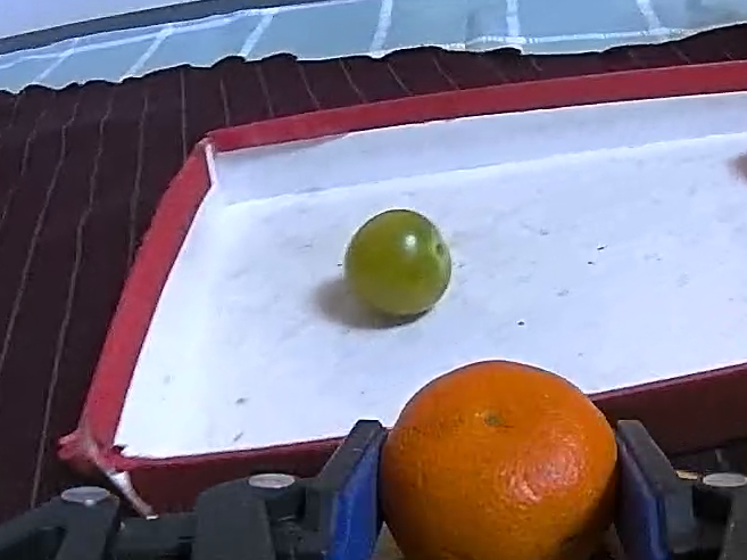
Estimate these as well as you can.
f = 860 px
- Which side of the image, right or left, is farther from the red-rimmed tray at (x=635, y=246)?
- Left.
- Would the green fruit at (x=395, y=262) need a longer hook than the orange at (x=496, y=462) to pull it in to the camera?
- Yes.
